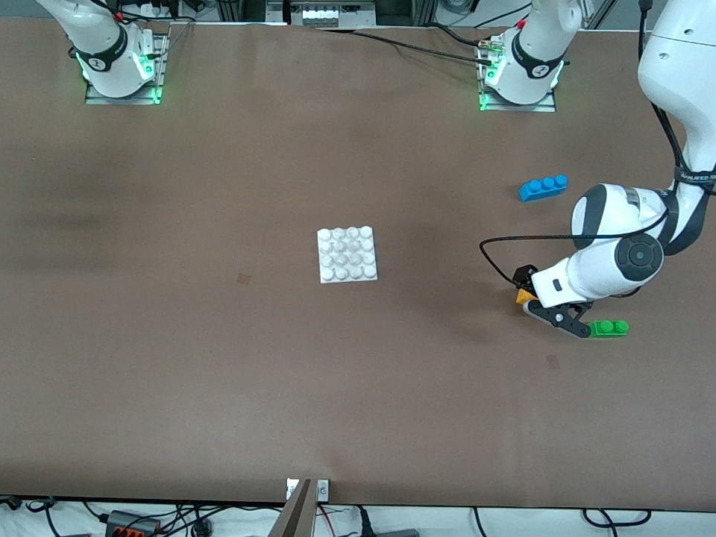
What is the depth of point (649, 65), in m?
0.657
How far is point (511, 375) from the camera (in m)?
1.033
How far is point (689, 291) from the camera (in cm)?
109.7
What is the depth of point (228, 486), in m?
0.965
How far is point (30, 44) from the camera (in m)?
1.321
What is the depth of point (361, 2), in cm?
225.0
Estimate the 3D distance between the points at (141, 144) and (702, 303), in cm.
137.0
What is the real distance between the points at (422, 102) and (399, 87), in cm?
7.4
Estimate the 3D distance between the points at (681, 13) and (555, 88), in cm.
69.3
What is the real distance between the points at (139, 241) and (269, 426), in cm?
52.0
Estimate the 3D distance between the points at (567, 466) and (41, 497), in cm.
104.9
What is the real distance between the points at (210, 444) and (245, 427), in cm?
7.7
